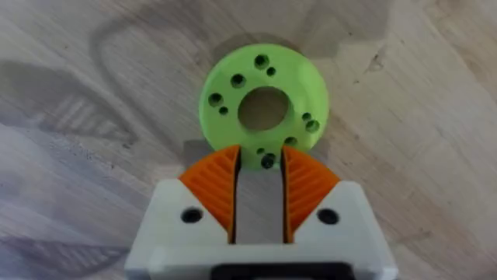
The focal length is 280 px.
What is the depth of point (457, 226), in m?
0.27
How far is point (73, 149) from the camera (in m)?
0.21
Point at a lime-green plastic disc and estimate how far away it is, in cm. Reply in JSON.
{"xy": [261, 65], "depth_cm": 18.0}
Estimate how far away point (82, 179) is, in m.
0.21
